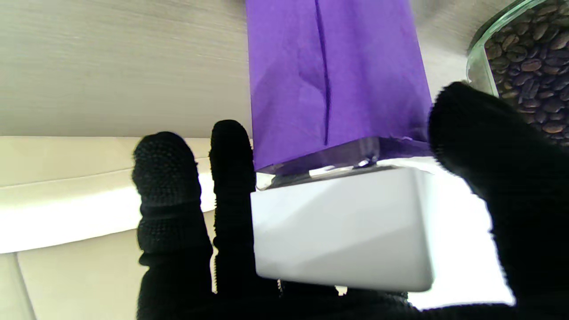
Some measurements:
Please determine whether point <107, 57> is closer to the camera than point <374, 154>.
No.
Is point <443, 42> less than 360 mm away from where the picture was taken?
Yes.
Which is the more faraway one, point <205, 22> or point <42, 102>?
Point <42, 102>.
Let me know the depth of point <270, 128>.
Approx. 87 mm.
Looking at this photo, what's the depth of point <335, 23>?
Approx. 77 mm.
